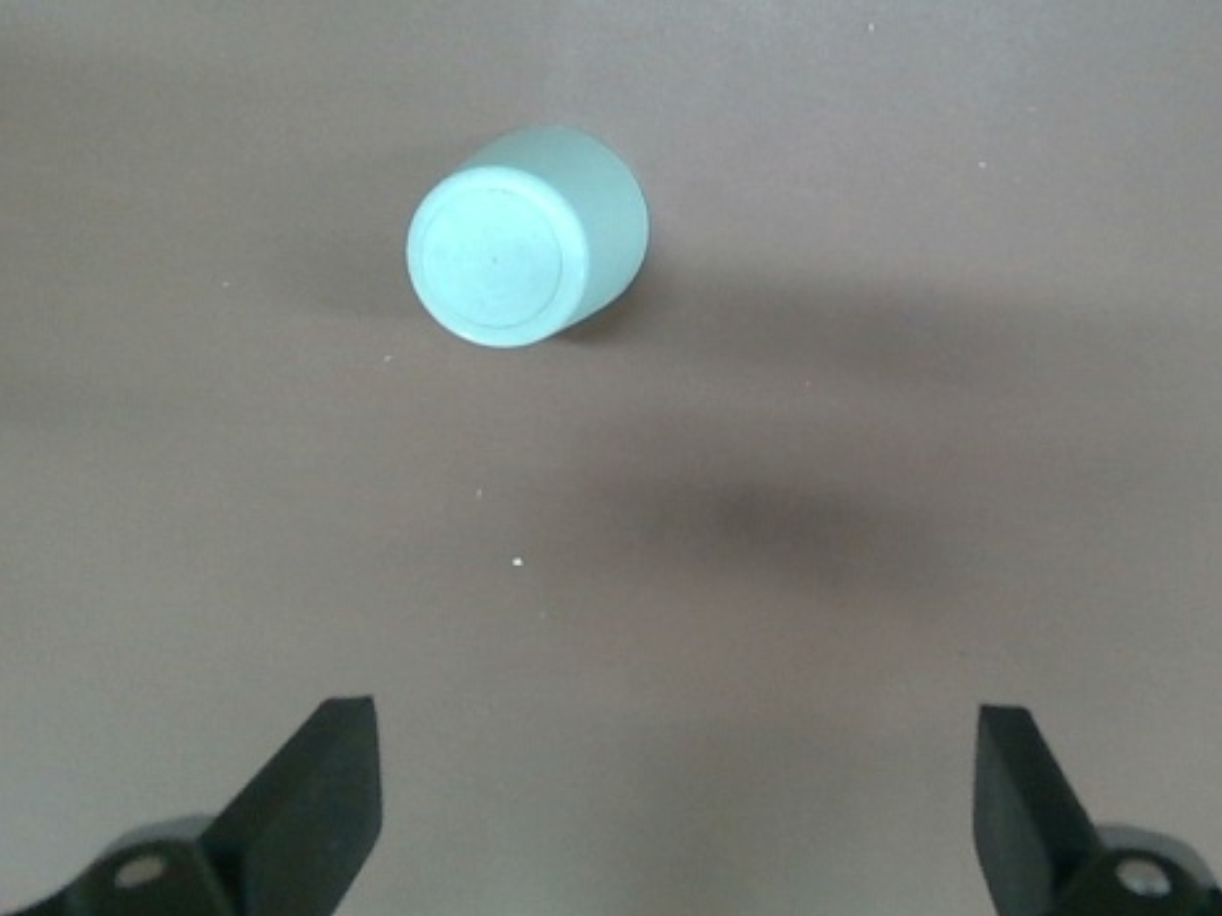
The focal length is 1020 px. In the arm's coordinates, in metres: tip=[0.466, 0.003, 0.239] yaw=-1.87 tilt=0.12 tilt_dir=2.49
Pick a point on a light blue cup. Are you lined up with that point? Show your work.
Light blue cup: pixel (529, 239)
Spot straight below the gripper: (747, 370)
Offset right in the image ≈ -0.062 m
Offset up in the image ≈ 0.061 m
Image right, in the arm's axes = (cos(yaw), sin(yaw)) = (cos(-1.87), sin(-1.87)) = (-0.295, -0.956)
Image up, in the arm's axes = (-sin(yaw), cos(yaw)) = (0.956, -0.295)
Move = offset right × image right + offset up × image up = -0.062 × (-0.295, -0.956) + 0.061 × (0.956, -0.295) = (0.077, 0.041) m
Target = tip + move = (0.466, 0.003) + (0.077, 0.041) = (0.543, 0.044) m
Length of the move = √(0.077² + 0.041²) = 0.087 m
Lined up (within 0.02 m)? 0.087 ≥ 0.02, so no
